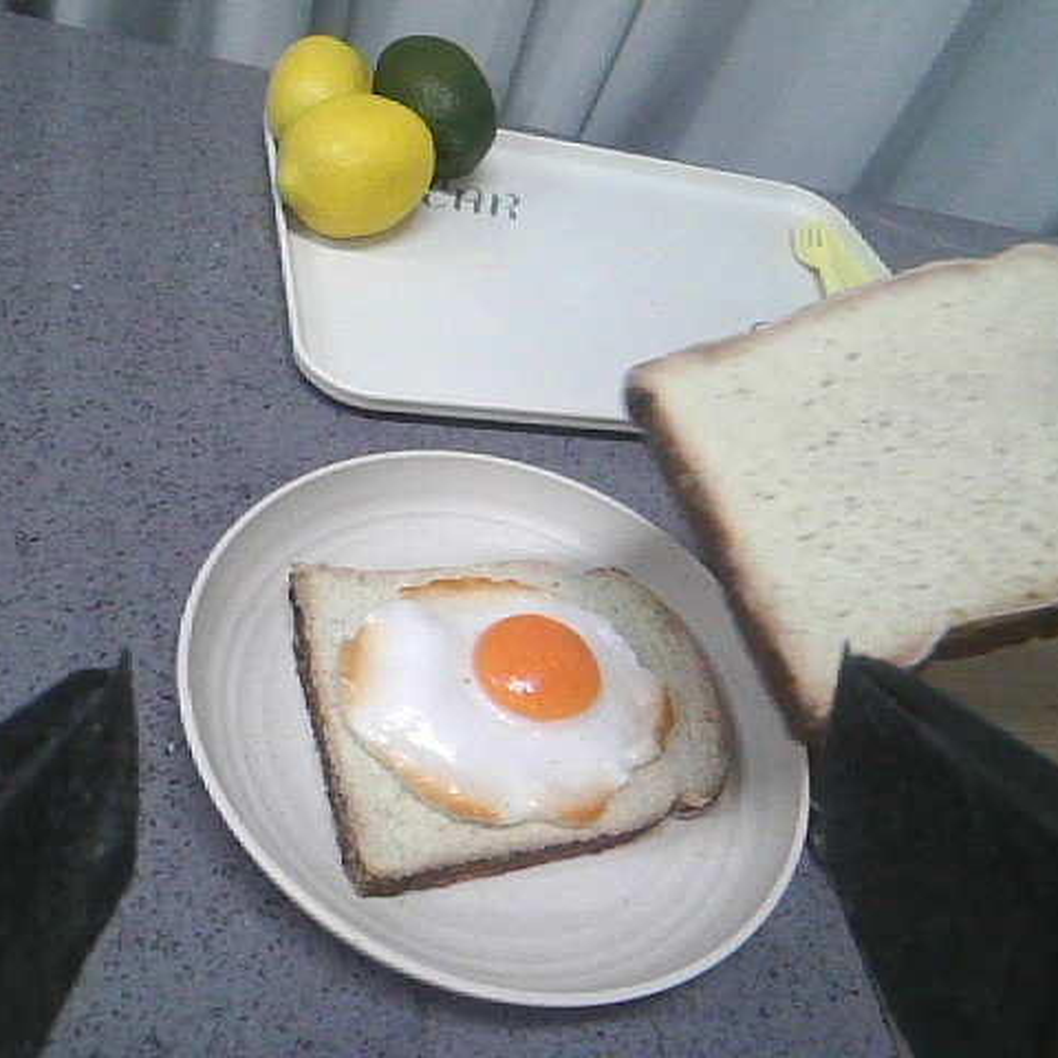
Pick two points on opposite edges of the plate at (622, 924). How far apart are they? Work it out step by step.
Actual size ≈ 19.2 cm
Opposite edges: (346, 464), (625, 999)
Apparent size = √((625 − 346)² + (999 − 464)²) = 603 px
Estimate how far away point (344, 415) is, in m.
0.44
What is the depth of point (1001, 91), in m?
0.79
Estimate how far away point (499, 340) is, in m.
0.51
